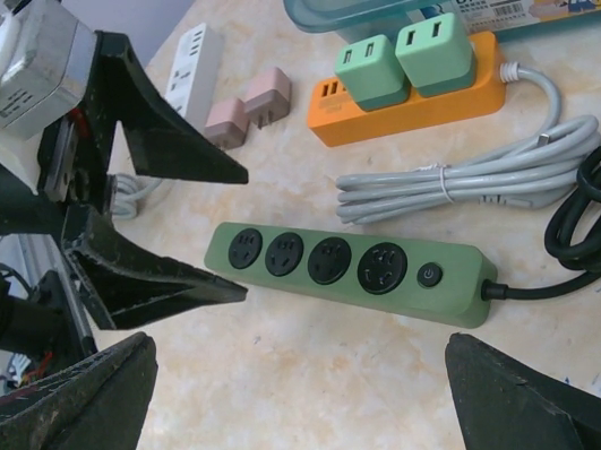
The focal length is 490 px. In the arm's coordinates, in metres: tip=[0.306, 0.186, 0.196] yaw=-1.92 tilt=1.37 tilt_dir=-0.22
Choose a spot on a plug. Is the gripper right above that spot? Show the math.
Plug: at (435, 51)
Where the gripper would land: (476, 427)
Offset right in the image ≈ 0.029 m, after correcting for the viewing angle (in raw pixels, the point is left of the landing spot)
Offset up in the image ≈ 0.217 m
Image right, in the arm's axes = (cos(yaw), sin(yaw)) = (cos(-1.92), sin(-1.92)) = (-0.342, -0.940)
Image up, in the arm's axes = (-sin(yaw), cos(yaw)) = (0.940, -0.342)
Move = offset right × image right + offset up × image up = 0.029 × (-0.342, -0.940) + 0.217 × (0.940, -0.342) = (0.194, -0.101) m
Goal = tip + move = (0.306, 0.186) + (0.194, -0.101) = (0.500, 0.085) m
Length of the move = √(0.194² + (-0.101)²) = 0.219 m
Lined up (within 0.02 m)? 0.219 ≥ 0.02, so no
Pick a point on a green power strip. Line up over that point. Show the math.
Green power strip: at (411, 277)
Where the gripper would land: (476, 427)
Offset right in the image ≈ -0.019 m
Offset up in the image ≈ 0.090 m
Image right, in the arm's axes = (cos(yaw), sin(yaw)) = (cos(-1.92), sin(-1.92)) = (-0.342, -0.940)
Image up, in the arm's axes = (-sin(yaw), cos(yaw)) = (0.940, -0.342)
Move = offset right × image right + offset up × image up = -0.019 × (-0.342, -0.940) + 0.090 × (0.940, -0.342) = (0.091, -0.013) m
Goal = tip + move = (0.306, 0.186) + (0.091, -0.013) = (0.397, 0.173) m
Length of the move = √(0.091² + (-0.013)²) = 0.092 m
Lined up already (within 0.02 m)? 0.092 ≥ 0.02, so no
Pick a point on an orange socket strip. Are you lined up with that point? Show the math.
Orange socket strip: at (345, 124)
Where the gripper would land: (476, 427)
Offset right in the image ≈ -0.061 m
Offset up in the image ≈ 0.242 m
Image right, in the arm's axes = (cos(yaw), sin(yaw)) = (cos(-1.92), sin(-1.92)) = (-0.342, -0.940)
Image up, in the arm's axes = (-sin(yaw), cos(yaw)) = (0.940, -0.342)
Move = offset right × image right + offset up × image up = -0.061 × (-0.342, -0.940) + 0.242 × (0.940, -0.342) = (0.248, -0.025) m
Goal = tip + move = (0.306, 0.186) + (0.248, -0.025) = (0.554, 0.161) m
Length of the move = √(0.248² + (-0.025)²) = 0.249 m
Lined up (within 0.02 m)? 0.249 ≥ 0.02, so no
